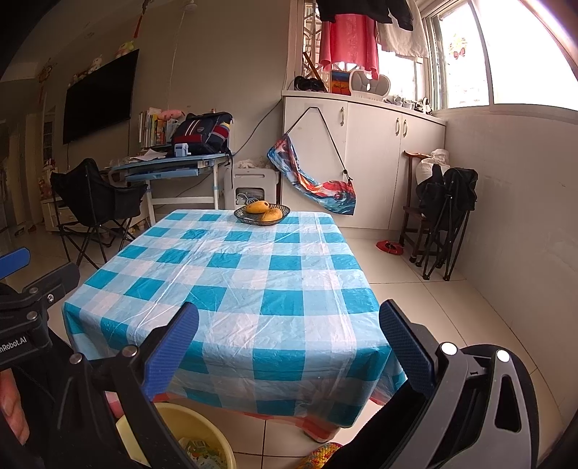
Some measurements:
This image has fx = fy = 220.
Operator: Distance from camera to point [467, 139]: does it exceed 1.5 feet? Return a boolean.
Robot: True
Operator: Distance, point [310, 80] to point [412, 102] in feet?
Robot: About 2.7 feet apart.
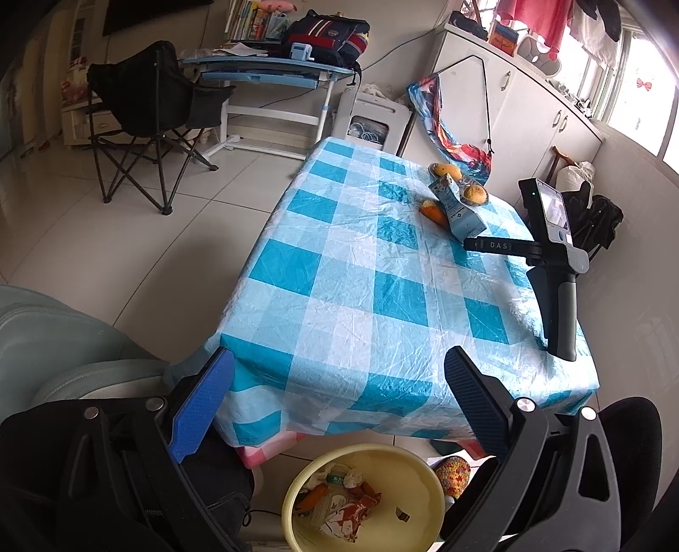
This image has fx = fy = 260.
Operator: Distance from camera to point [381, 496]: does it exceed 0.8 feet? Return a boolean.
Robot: True
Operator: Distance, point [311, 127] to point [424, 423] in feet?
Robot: About 5.0 feet apart.
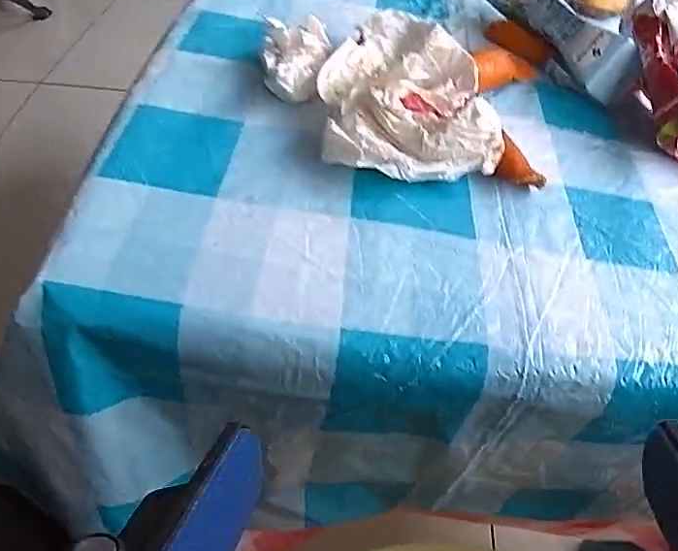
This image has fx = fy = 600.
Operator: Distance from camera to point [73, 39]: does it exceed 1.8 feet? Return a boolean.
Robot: True
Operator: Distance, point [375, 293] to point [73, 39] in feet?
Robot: About 3.8 feet apart.
